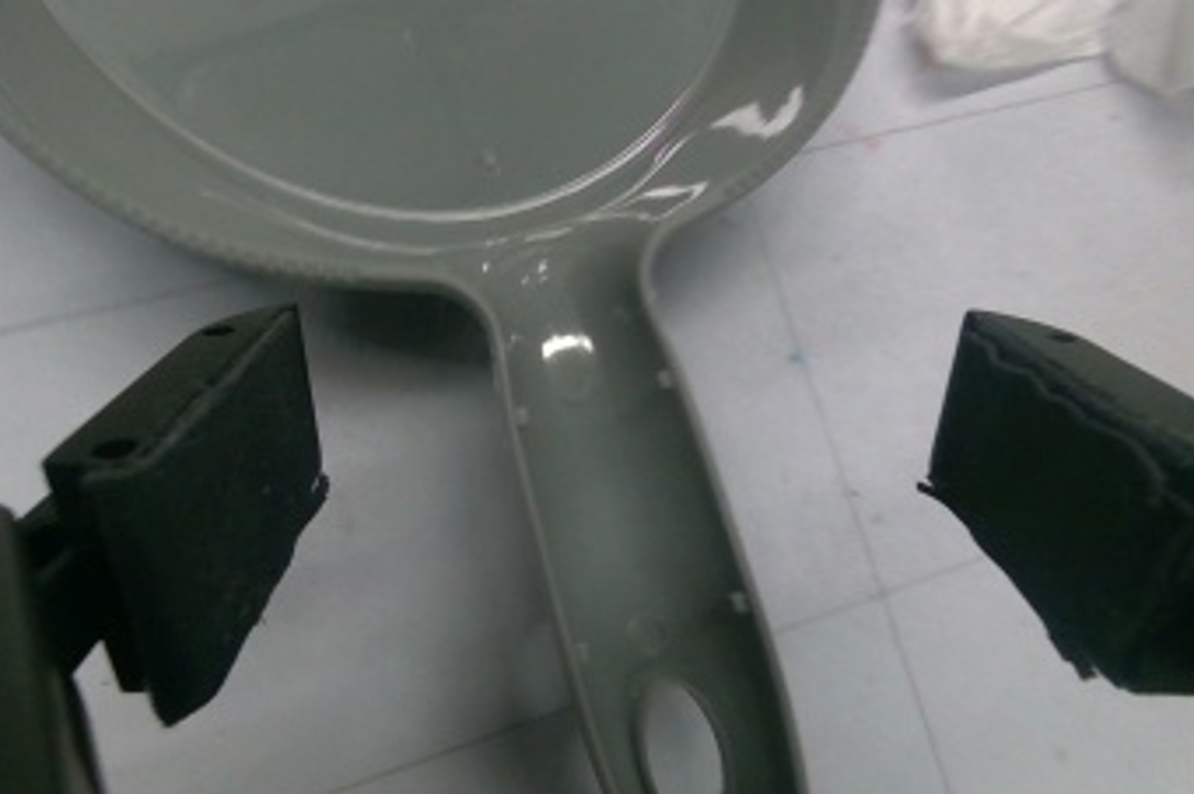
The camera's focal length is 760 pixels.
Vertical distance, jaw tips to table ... 3.6 cm
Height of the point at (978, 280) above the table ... 0.0 cm
